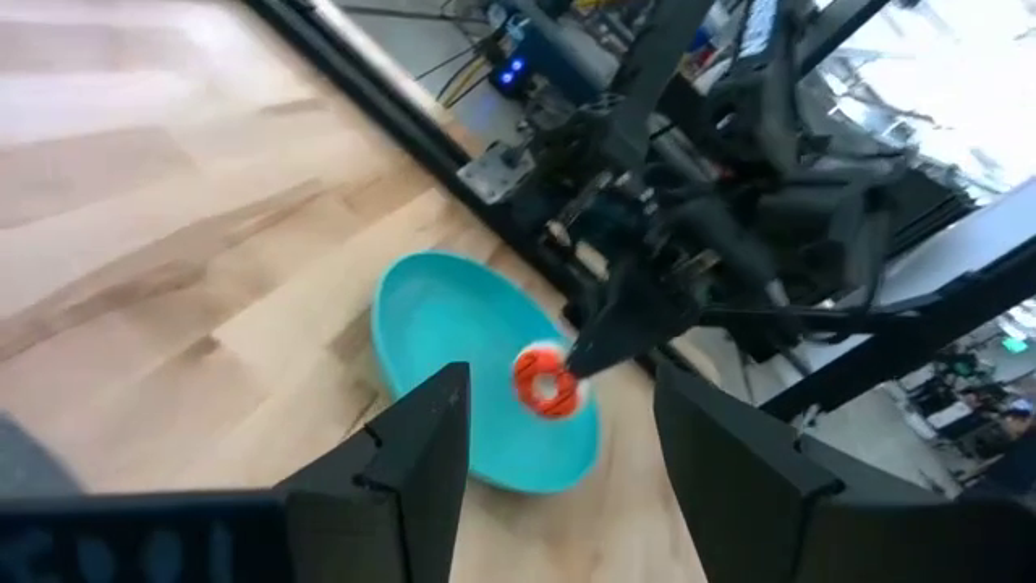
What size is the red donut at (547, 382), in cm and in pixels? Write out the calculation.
Physical size ≈ 4.7 cm
Opposite edges: (528, 347), (560, 416)
Size in the image = √((560 - 528)² + (416 - 347)²) = 76 px
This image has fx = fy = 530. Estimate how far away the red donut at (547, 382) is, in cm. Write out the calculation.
Depth = focal length · physical size / size in the image = 530 · 4.7 / 76 = 32.8 cm
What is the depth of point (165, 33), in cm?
41.1
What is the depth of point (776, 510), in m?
0.067
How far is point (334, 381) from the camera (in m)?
0.304
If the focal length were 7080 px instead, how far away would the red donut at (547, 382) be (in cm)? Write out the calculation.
Depth = focal length · physical size / size in the image = 7080 · 4.7 / 76 = 437.8 cm
